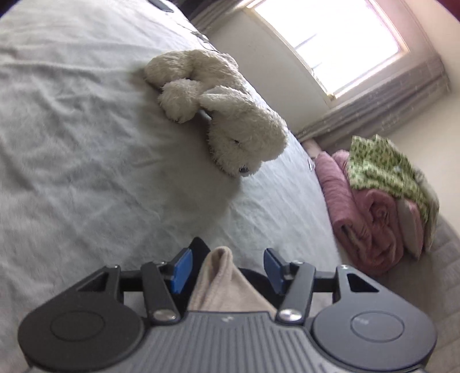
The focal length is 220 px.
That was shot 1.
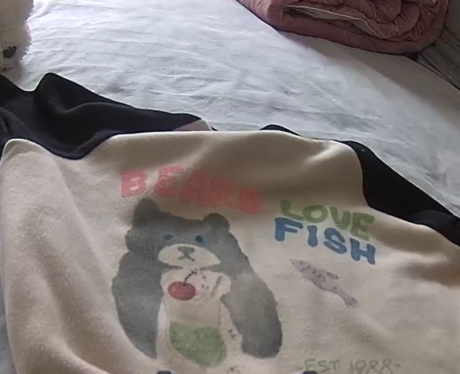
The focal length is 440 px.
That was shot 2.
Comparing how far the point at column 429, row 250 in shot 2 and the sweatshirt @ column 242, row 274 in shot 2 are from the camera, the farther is the point at column 429, row 250 in shot 2.
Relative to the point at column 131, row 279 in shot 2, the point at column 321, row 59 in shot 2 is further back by 53.3 centimeters.
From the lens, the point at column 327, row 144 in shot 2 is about 37.7 centimeters away.
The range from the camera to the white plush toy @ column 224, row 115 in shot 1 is 28.8 centimeters.
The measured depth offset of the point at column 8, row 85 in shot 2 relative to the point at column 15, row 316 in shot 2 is 20.1 centimeters.
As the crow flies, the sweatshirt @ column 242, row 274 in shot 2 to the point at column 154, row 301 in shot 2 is 5.9 centimeters.
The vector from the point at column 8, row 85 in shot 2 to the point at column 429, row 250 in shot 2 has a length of 39.9 centimeters.
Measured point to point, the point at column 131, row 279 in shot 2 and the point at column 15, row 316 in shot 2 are 7.6 centimeters apart.
